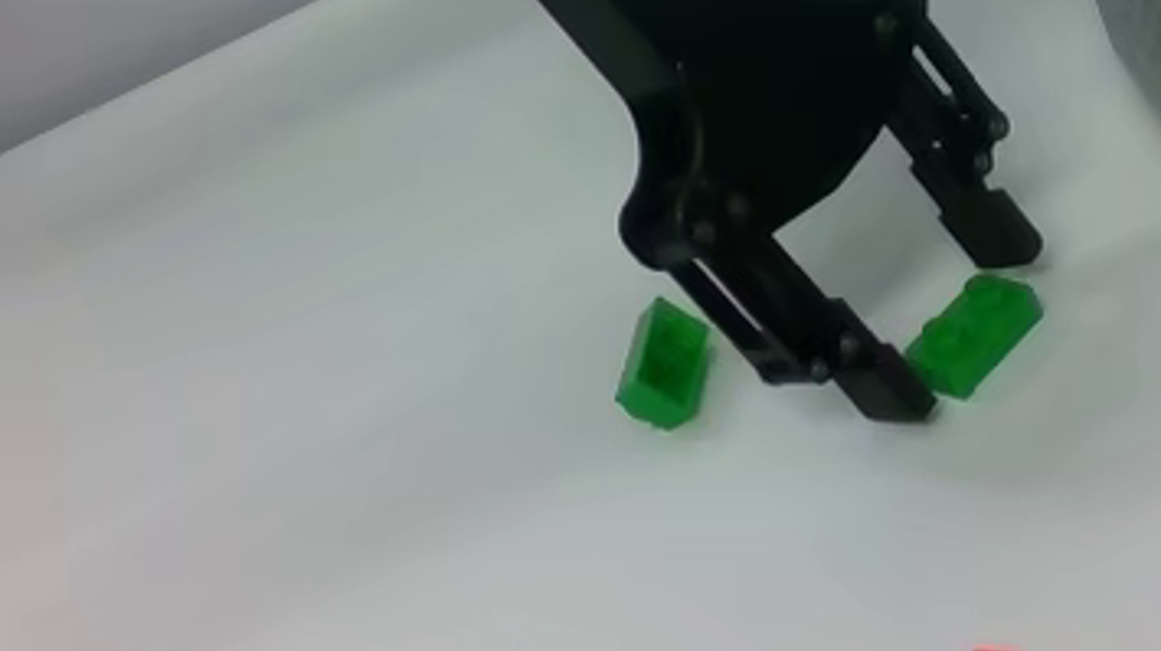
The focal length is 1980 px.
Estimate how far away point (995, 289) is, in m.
0.46
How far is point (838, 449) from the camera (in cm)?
45.3
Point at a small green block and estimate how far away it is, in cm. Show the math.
Pixel: (992, 318)
Edges: (927, 380), (1022, 285)
Size in the image = √((1022 - 927)² + (380 - 285)²) = 134 px
Physical size ≈ 3.2 cm
Distance from the camera = focal length · physical size / size in the image = 1980 · 3.2 / 134 = 47.3 cm
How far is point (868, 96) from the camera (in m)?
0.42
